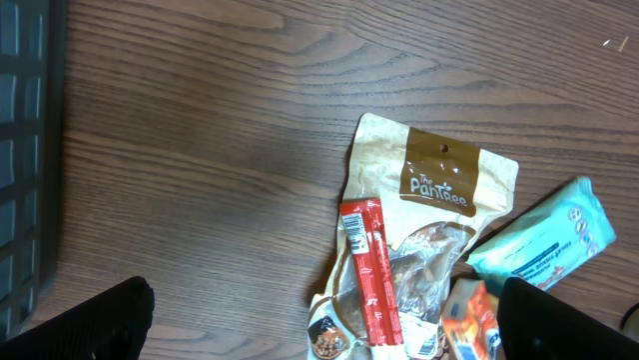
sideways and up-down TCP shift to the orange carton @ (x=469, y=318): 13.7 cm to the right, 17.2 cm down
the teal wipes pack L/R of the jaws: Right
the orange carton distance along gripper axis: 14.0 cm
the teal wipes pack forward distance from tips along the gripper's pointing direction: 17.2 cm
